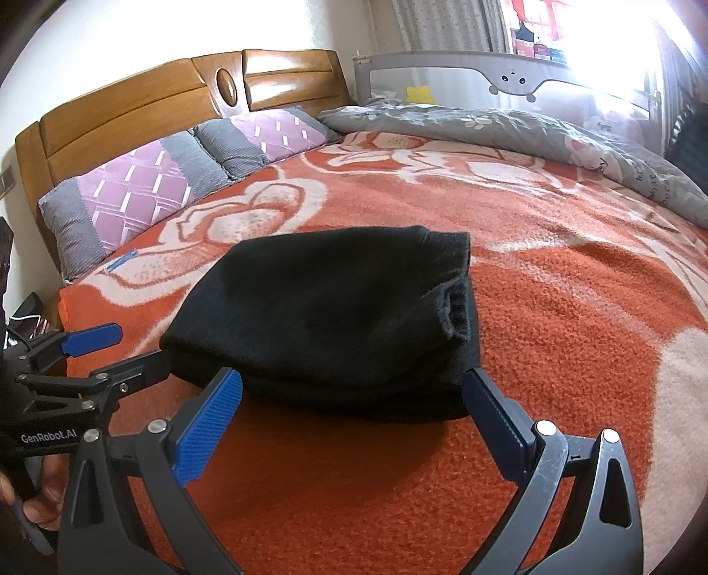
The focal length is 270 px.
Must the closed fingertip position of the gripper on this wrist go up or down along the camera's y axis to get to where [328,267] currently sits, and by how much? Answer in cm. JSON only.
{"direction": "up", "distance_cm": 5.3}

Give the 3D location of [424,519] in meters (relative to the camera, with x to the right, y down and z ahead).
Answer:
(0.041, 0.127, 0.108)

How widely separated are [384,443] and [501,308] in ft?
0.53

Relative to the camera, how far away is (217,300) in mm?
201

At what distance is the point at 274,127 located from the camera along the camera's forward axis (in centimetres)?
94.1

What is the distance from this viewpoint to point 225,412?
91 millimetres

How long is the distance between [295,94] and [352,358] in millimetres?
1491

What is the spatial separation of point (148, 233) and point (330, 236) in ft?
2.18

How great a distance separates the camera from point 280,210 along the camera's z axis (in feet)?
1.62

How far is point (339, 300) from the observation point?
0.17 m

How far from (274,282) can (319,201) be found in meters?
0.34

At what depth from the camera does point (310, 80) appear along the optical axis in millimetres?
1193

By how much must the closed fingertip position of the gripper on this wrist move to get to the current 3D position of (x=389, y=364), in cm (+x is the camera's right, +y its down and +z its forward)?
(1.9, 0.1, 0.8)

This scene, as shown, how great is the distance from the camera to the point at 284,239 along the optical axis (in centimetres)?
22.3

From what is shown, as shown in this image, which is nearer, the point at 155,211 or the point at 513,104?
the point at 155,211

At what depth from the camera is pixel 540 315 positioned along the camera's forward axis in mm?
211

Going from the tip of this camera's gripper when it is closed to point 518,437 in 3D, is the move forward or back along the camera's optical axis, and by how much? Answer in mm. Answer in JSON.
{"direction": "back", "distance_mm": 68}

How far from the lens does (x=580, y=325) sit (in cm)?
18.9

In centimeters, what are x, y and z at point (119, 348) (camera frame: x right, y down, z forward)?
(-28.7, 7.1, 24.1)

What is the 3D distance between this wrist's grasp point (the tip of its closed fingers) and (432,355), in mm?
43

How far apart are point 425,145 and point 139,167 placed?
93.6cm

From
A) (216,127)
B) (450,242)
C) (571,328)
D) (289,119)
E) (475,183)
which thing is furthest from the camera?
(289,119)

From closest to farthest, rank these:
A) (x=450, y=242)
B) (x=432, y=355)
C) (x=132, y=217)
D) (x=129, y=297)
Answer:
(x=432, y=355) < (x=450, y=242) < (x=129, y=297) < (x=132, y=217)

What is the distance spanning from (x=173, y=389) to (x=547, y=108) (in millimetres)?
1766

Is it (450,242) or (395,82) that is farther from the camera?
(395,82)

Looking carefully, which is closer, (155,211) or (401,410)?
(401,410)

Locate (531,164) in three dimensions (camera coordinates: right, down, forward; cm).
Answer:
(54.0, -38.0, 61.5)
